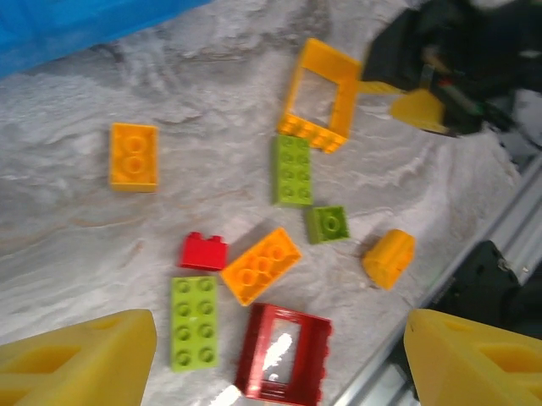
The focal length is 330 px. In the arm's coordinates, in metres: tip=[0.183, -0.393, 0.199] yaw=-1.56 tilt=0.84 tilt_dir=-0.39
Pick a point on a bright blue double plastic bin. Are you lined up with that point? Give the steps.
Bright blue double plastic bin: at (42, 31)
Where the gripper would land if lowered vertically: (189, 316)
Error right in the image: about -0.113 m
Error up in the image: about 0.173 m
Image right, in the arm's axes = (cos(yaw), sin(yaw)) = (cos(-1.56), sin(-1.56)) = (0.011, -1.000)
Image up, in the arm's axes = (-sin(yaw), cos(yaw)) = (1.000, 0.011)
Move = error right * image right + error up * image up = -0.113 * (0.011, -1.000) + 0.173 * (1.000, 0.011) = (0.172, 0.115) m
New position = tip + move = (0.183, -0.393) + (0.172, 0.115) = (0.355, -0.278) m
Distance to move = sqrt(0.172^2 + 0.115^2) = 0.207 m
Lined up (within 0.02 m)? 0.207 >= 0.02, so no
